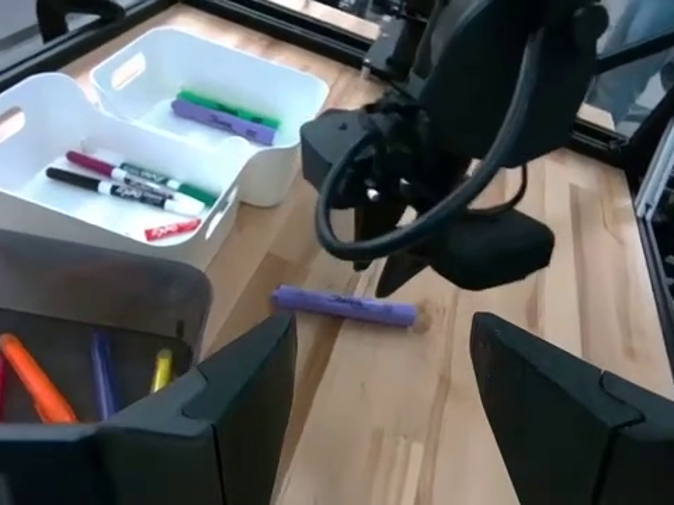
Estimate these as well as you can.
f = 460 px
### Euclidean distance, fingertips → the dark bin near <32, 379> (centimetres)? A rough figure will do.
It measures 29 cm.

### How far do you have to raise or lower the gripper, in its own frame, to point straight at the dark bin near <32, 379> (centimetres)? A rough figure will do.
Shift 12 cm down.

